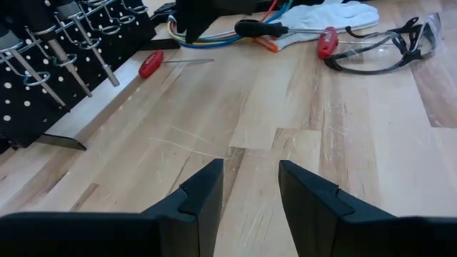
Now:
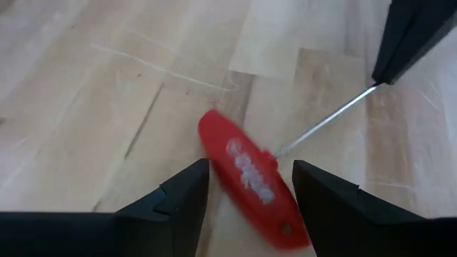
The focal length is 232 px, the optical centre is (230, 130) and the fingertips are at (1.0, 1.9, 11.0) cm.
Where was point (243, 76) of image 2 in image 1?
[238, 149]
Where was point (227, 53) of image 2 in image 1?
[228, 136]
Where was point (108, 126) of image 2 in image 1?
[154, 185]
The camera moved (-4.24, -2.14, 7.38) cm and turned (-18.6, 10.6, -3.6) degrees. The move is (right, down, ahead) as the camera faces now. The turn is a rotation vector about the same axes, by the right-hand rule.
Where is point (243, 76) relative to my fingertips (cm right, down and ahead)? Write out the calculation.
Same point in image 1: (238, 149)
Lens distortion: small
Corrected for the turn = (238, 149) rotated by (18.6, -10.6, 3.6) degrees = (195, 71)
Disparity in x = 195 − 243 = -48 px
Pixels from centre = 195 − 230 = -35 px
Depth = (focal length × move right − pixels from centre × move ahead) / disparity = (232 × (-4.24) − (-35) × 7.38) / (-48) = (-983.68 − (-258.3)) / (-48) = -725.38 / (-48) = 15.1 cm
Right of the camera = (x − centre x) × depth / focal length = (243 − 230) × 15.1 / 232 = 0.8 cm
Down from the camera = (y − centre y) × depth / focal length = (76 − 130) × 15.1 / 232 = -3.5 cm
Offset = (right, down, depth) − fingertips = (0.8, -3.5, 15.1) − (1.0, 1.9, 11.0) = (-0.2, -5.4, 4.1) cm
If I closed now, would that point be between the fingertips? no
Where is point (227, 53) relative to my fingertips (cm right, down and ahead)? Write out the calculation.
Same point in image 1: (228, 136)
Lens distortion: small
Corrected for the turn = (228, 136) rotated by (18.6, -10.6, 3.6) degrees = (185, 56)
Disparity in x = 185 − 227 = -42 px
Pixels from centre = 185 − 230 = -45 px
Depth = (focal length × move right − pixels from centre × move ahead) / disparity = (232 × (-4.24) − (-45) × 7.38) / (-42) = (-983.68 − (-332.1)) / (-42) = -651.58 / (-42) = 15.5 cm
Right of the camera = (x − centre x) × depth / focal length = (227 − 230) × 15.5 / 232 = -0.2 cm
Down from the camera = (y − centre y) × depth / focal length = (53 − 130) × 15.5 / 232 = -5.1 cm
Offset = (right, down, depth) − fingertips = (-0.2, -5.1, 15.5) − (1.0, 1.9, 11.0) = (-1.2, -7.0, 4.5) cm
If I closed now, would that point be between the fingertips? no
